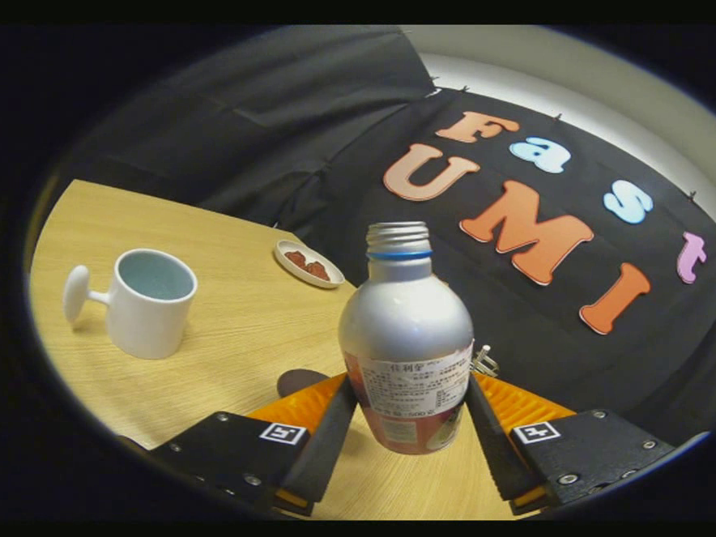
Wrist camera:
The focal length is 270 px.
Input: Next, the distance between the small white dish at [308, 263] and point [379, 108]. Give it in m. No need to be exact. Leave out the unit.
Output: 0.81
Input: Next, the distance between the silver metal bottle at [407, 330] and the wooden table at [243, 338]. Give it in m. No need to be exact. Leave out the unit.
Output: 0.28
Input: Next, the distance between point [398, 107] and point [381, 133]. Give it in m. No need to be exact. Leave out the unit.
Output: 0.19
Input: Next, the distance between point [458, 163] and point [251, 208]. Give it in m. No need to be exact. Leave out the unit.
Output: 0.79
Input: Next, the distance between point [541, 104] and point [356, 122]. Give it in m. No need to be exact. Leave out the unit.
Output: 0.78
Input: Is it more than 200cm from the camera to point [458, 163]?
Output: no
